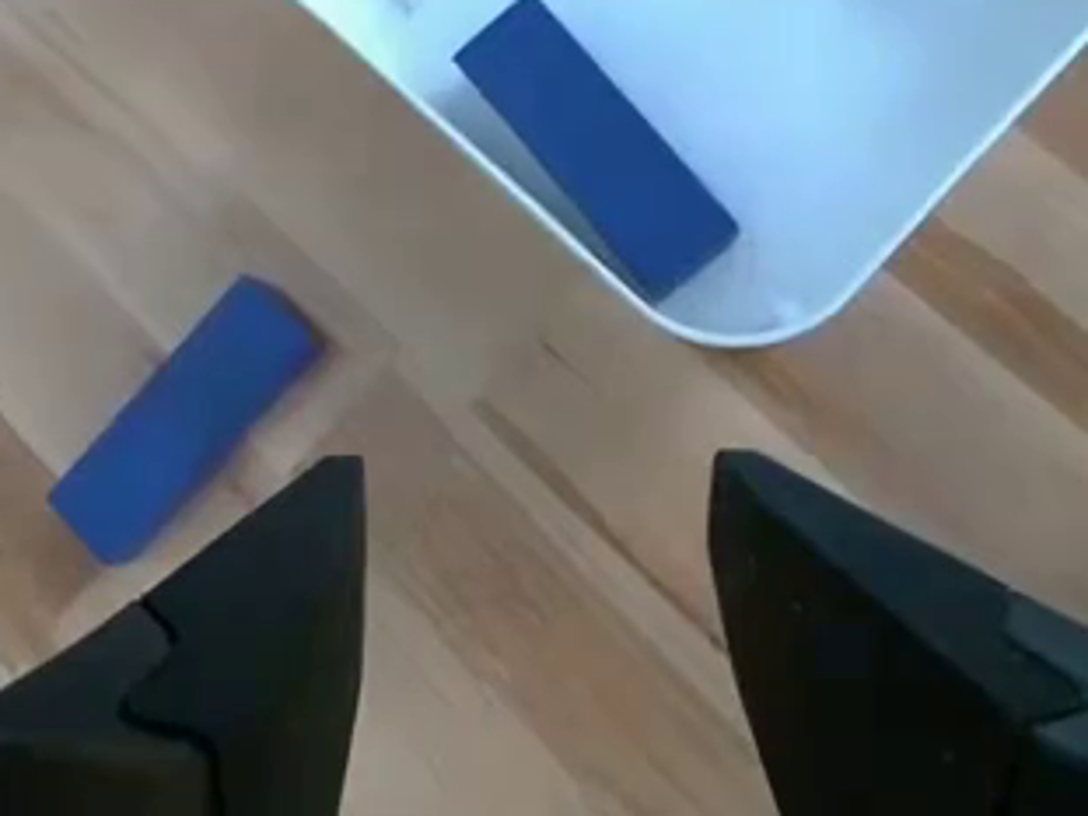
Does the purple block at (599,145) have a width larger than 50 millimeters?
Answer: no
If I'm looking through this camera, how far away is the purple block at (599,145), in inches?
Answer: 10.3 inches
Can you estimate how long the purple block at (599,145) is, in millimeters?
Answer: 75 millimeters
